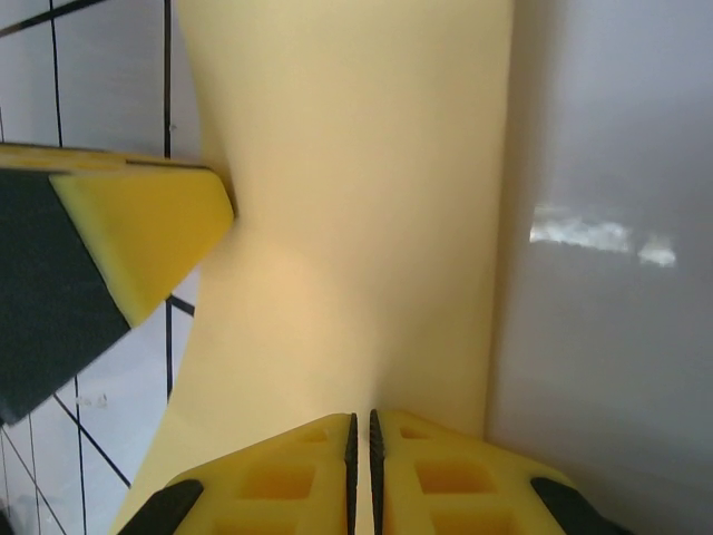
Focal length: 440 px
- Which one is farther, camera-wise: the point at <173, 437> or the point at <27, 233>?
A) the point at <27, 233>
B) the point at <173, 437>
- B
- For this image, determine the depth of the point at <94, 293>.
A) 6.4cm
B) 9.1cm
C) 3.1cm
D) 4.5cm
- B
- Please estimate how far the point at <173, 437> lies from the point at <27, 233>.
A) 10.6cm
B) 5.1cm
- A
